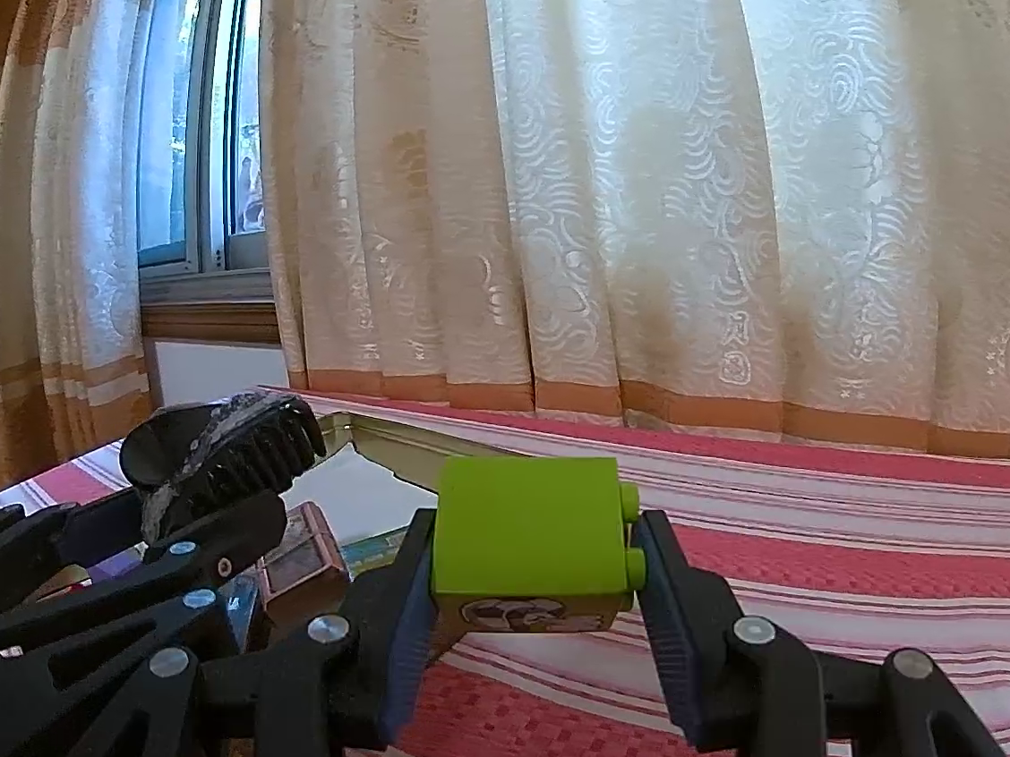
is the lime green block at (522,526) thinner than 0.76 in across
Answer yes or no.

No

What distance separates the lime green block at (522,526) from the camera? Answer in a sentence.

The depth of the lime green block at (522,526) is 0.106 m.

